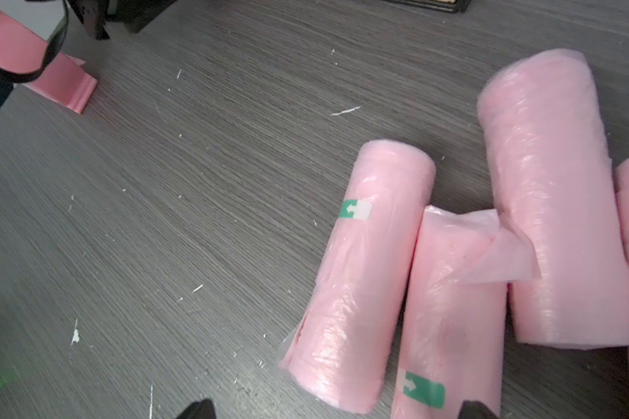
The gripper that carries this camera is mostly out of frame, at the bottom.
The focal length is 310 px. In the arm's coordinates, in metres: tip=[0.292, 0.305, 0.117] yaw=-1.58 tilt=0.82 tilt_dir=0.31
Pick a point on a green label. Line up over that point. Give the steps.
Green label: pixel (428, 391)
Spot straight below the gripper: (388, 386)
Offset right in the picture ≈ 0.021 m
Offset up in the picture ≈ 0.001 m
Picture right, in the arm's axes = (cos(yaw), sin(yaw)) = (cos(-1.58), sin(-1.58)) = (-0.009, -1.000)
Picture up, in the arm's axes = (-sin(yaw), cos(yaw)) = (1.000, -0.009)
Move = offset right × picture right + offset up × picture up = 0.021 × (-0.009, -1.000) + 0.001 × (1.000, -0.009) = (0.001, -0.021) m
Goal = tip + move = (0.292, 0.305) + (0.001, -0.021) = (0.293, 0.284) m
Length of the move = √(0.001² + (-0.021)²) = 0.021 m
Lined up before moving (within 0.02 m)? 0.021 ≥ 0.02, so no
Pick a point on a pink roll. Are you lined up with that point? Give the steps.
Pink roll: pixel (536, 106)
Spot straight below the gripper: (388, 386)
Offset right in the picture ≈ 0.083 m
Offset up in the picture ≈ 0.127 m
Picture right, in the arm's axes = (cos(yaw), sin(yaw)) = (cos(-1.58), sin(-1.58)) = (-0.009, -1.000)
Picture up, in the arm's axes = (-sin(yaw), cos(yaw)) = (1.000, -0.009)
Move = offset right × picture right + offset up × picture up = 0.083 × (-0.009, -1.000) + 0.127 × (1.000, -0.009) = (0.126, -0.084) m
Goal = tip + move = (0.292, 0.305) + (0.126, -0.084) = (0.418, 0.221) m
Length of the move = √(0.126² + (-0.084)²) = 0.151 m
Lined up (within 0.02 m)? 0.151 ≥ 0.02, so no
